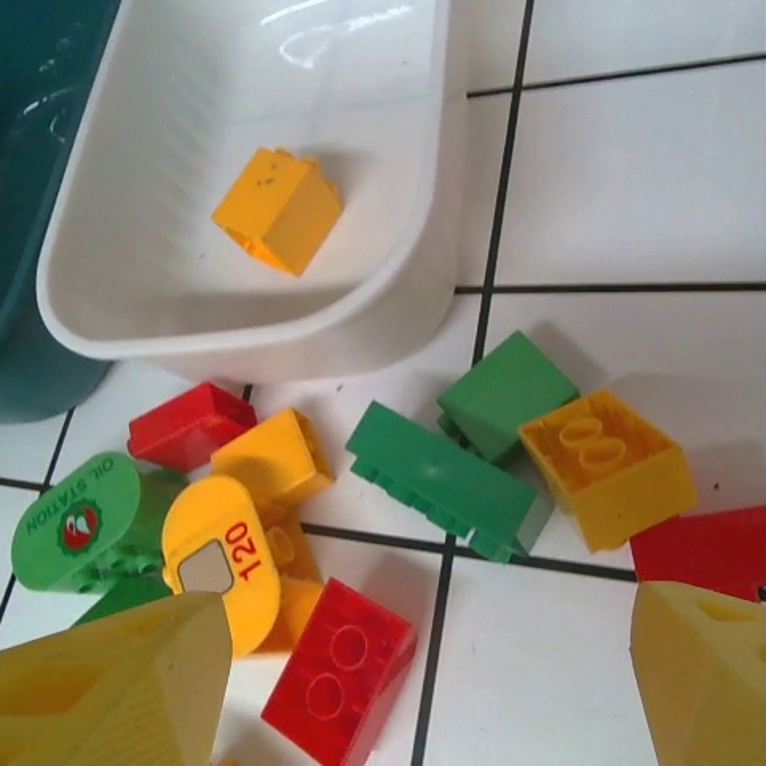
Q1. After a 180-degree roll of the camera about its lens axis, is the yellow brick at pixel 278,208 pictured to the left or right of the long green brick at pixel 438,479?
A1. right

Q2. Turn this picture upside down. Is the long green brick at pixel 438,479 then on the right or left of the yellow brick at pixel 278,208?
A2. left

